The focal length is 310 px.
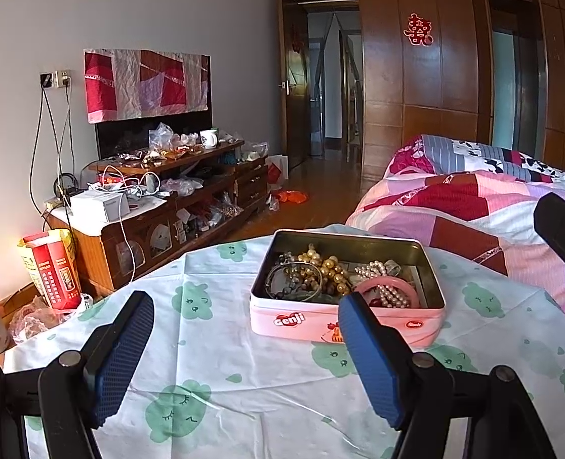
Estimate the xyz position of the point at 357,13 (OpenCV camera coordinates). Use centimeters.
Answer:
(109.1, -282.6, 333.1)

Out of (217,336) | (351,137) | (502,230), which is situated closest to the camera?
(217,336)

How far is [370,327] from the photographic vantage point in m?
0.093

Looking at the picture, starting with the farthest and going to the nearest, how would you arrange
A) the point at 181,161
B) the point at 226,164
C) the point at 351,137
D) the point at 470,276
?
the point at 351,137 → the point at 226,164 → the point at 181,161 → the point at 470,276

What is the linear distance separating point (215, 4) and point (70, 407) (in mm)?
2682

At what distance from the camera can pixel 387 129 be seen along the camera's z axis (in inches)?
115.06

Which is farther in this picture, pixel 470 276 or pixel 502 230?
pixel 502 230

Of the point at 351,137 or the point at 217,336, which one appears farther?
the point at 351,137

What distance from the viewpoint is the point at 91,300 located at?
1.120 meters

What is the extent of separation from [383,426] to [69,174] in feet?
5.213

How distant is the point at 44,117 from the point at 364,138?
285.1 cm

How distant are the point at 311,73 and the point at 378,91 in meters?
1.339

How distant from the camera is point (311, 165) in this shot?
146.85 inches

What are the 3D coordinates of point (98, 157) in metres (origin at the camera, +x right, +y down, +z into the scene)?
(-0.869, -0.343, 1.266)

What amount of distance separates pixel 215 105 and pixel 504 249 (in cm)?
217.9

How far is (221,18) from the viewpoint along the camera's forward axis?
2065 millimetres

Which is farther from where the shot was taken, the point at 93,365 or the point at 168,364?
the point at 168,364

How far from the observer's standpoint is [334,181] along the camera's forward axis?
10.319 ft

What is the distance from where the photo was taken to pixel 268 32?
108.59 inches

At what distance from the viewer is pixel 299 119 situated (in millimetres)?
3572

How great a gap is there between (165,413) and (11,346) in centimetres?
124.8

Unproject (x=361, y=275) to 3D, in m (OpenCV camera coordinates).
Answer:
(0.103, 0.059, 0.393)

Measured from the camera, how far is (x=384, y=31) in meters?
2.510
